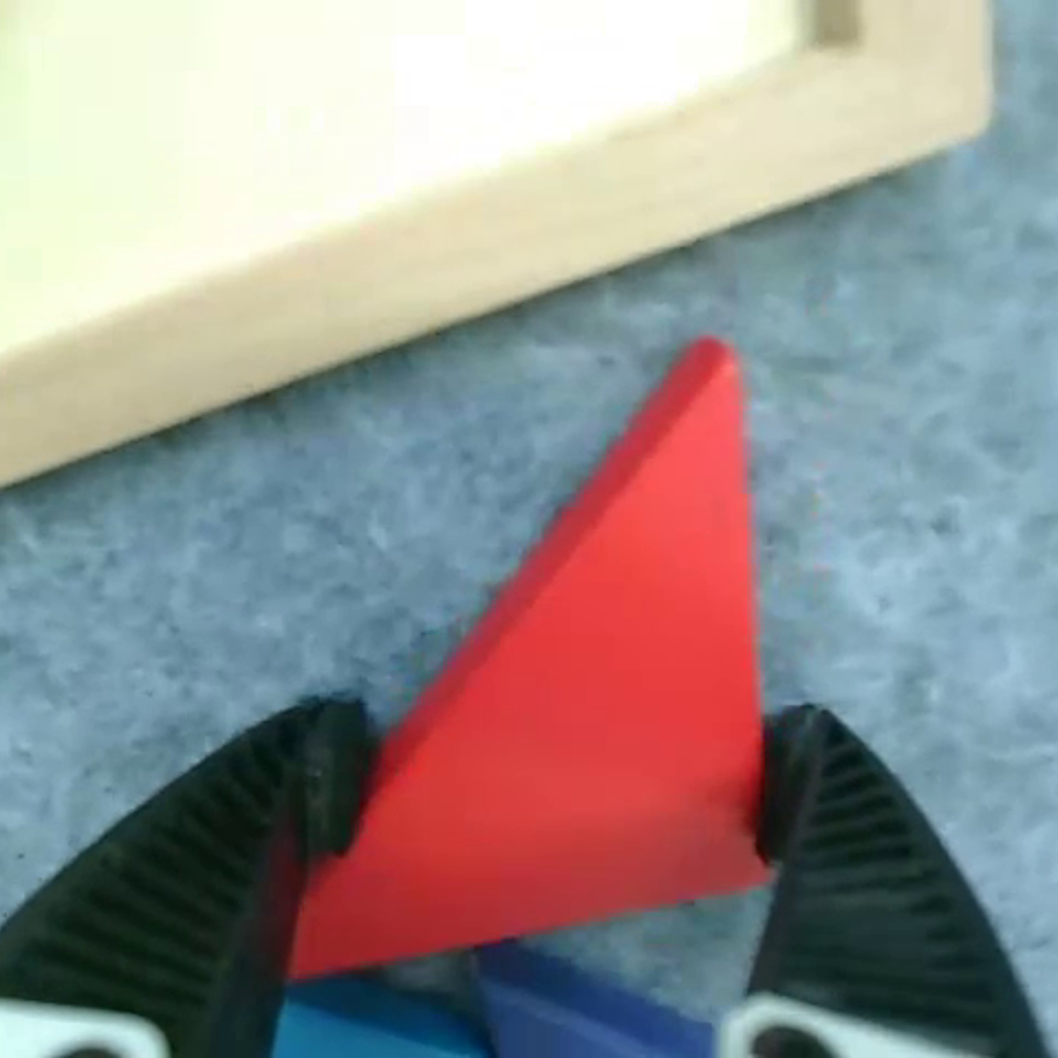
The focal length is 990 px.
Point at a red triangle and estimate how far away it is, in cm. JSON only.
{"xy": [567, 781], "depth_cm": 10.5}
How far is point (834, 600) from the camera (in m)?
0.108
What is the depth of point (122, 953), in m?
0.081
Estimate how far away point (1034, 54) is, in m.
0.082
